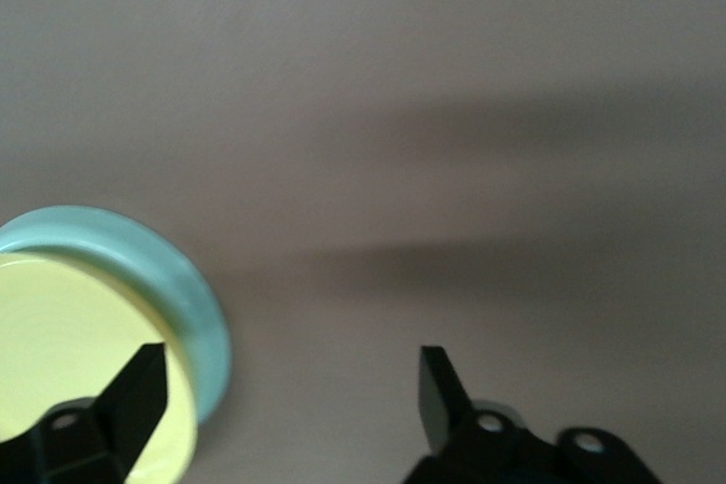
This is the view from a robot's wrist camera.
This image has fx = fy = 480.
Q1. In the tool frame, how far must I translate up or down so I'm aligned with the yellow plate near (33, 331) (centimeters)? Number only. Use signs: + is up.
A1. -4.5

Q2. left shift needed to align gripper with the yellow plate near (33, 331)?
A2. Yes.

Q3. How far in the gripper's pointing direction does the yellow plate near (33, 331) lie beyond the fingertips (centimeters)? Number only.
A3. 12.9

